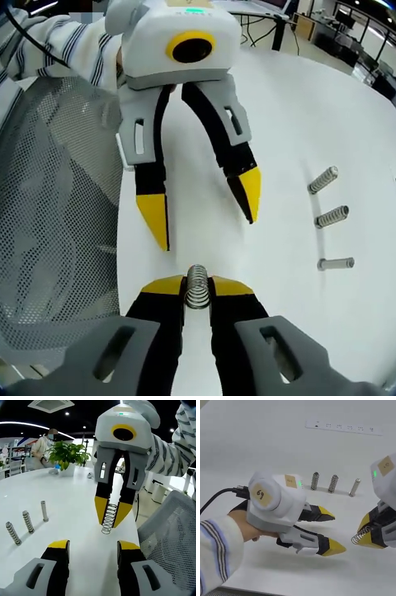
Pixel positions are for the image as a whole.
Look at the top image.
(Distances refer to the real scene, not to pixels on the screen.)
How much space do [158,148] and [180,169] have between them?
105mm

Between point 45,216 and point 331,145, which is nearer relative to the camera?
point 45,216

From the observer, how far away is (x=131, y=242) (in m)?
0.195

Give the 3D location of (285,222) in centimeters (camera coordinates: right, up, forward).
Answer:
(10.9, -3.0, 19.6)

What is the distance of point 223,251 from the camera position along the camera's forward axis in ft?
0.617

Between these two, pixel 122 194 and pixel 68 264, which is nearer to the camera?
pixel 68 264

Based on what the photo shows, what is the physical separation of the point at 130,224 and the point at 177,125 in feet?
0.534

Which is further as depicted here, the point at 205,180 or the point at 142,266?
the point at 205,180

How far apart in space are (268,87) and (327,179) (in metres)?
0.246

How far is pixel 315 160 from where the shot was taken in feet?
0.744

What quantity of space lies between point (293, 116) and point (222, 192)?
0.209 m

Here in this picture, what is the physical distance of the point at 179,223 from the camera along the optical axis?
0.660 ft

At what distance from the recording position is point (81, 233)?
188 mm

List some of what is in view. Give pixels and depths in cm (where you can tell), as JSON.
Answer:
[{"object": "mesh chair", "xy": [48, 223]}, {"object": "spring", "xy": [197, 286], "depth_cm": 10.3}]

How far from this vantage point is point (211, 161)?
0.229m

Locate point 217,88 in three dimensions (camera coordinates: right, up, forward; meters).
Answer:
(0.016, 0.088, 0.120)

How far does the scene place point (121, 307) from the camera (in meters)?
0.167

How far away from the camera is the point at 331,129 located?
25.3 cm
